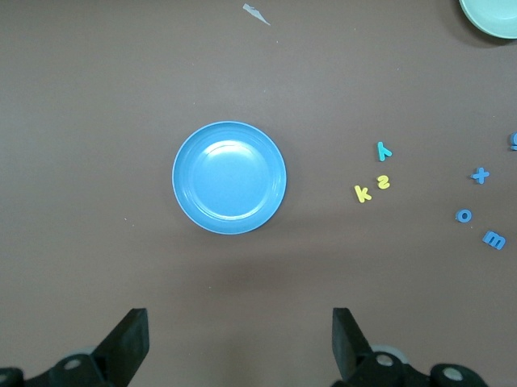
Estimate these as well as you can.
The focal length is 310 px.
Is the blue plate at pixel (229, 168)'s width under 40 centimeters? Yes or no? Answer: yes
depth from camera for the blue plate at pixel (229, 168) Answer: 55.9 centimeters
